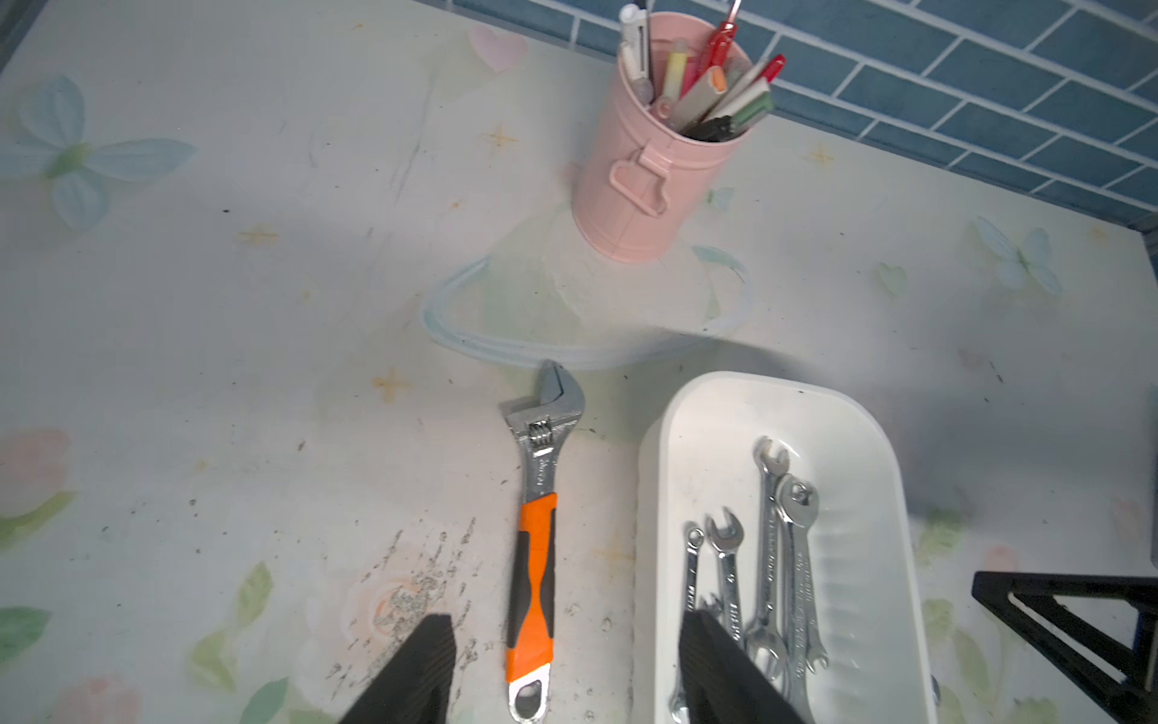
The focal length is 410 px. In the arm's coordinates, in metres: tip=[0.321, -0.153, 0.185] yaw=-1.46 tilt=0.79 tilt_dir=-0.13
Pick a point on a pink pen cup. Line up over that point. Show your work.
Pink pen cup: pixel (649, 174)
Where the gripper would land: (503, 550)
Gap right in the picture: about 0.075 m
Gap up in the picture: about 0.211 m
Picture right, in the arm's axes = (cos(yaw), sin(yaw)) = (cos(-1.46), sin(-1.46)) = (0.111, -0.994)
Picture up, in the arm's axes = (-sin(yaw), cos(yaw)) = (0.994, 0.111)
Move = gap right * picture right + gap up * picture up = 0.075 * (0.111, -0.994) + 0.211 * (0.994, 0.111) = (0.218, -0.051) m
New position = tip + move = (0.321, -0.153) + (0.218, -0.051) = (0.539, -0.204) m
Distance to move = sqrt(0.218^2 + (-0.051)^2) = 0.224 m
Lined up before moving (within 0.02 m)? 0.224 >= 0.02, so no
